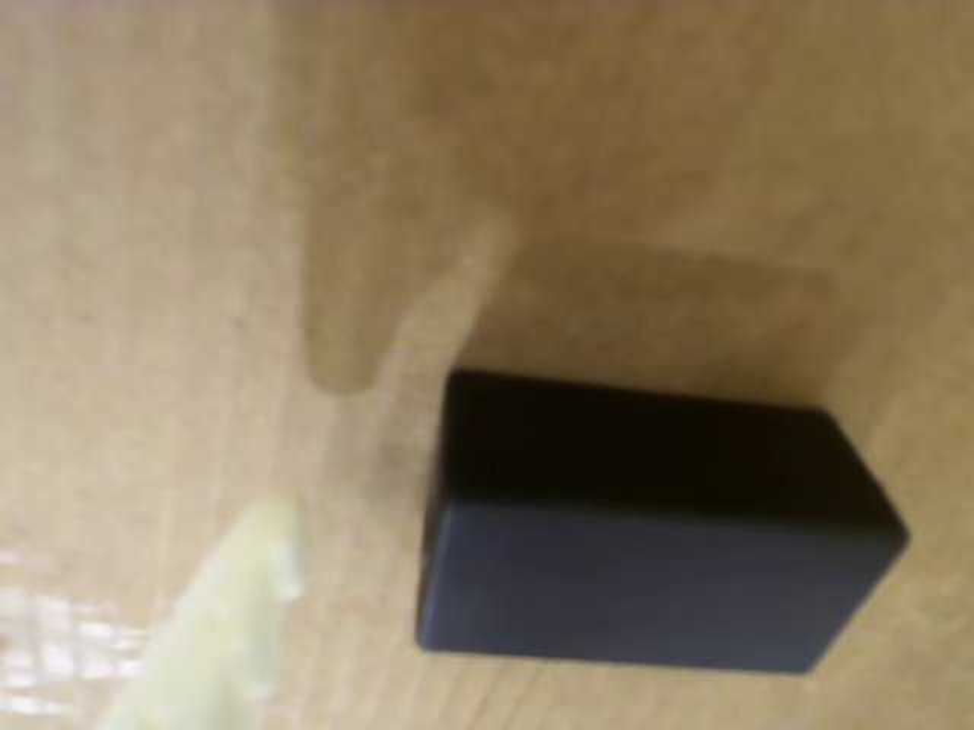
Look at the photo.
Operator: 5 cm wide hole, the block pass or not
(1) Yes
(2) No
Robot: 1
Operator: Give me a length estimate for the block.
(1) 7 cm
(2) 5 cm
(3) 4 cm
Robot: 3
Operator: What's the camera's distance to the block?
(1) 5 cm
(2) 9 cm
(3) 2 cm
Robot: 2
